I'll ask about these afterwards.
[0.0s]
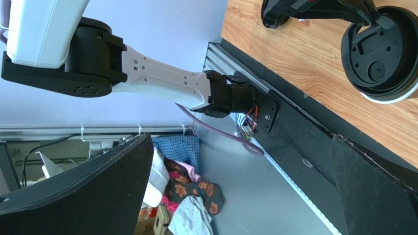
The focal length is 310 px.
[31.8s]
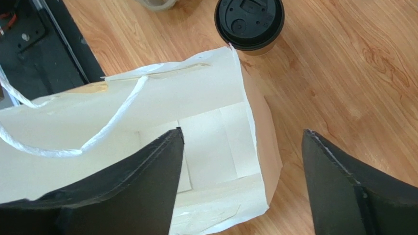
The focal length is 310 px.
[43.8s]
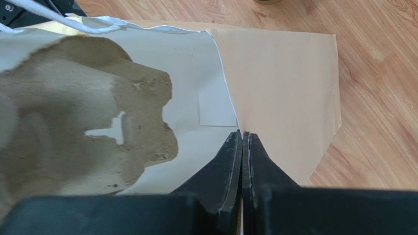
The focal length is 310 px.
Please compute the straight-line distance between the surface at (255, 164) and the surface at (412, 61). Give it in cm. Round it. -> About 41 cm apart.
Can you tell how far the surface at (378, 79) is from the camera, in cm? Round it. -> It's 41 cm away.
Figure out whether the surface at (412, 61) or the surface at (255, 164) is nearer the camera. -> The surface at (255, 164), it seems.
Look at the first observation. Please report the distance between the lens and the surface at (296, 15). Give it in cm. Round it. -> Roughly 28 cm.
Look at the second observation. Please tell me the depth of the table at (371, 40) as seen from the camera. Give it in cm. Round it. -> Estimated at 42 cm.
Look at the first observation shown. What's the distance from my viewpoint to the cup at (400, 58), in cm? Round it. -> The depth is 25 cm.
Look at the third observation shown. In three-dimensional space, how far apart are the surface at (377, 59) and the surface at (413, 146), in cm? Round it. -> The distance is about 13 cm.
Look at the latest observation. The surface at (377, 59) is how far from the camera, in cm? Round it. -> Its depth is about 41 cm.
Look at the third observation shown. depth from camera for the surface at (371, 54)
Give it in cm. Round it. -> It's about 41 cm away.
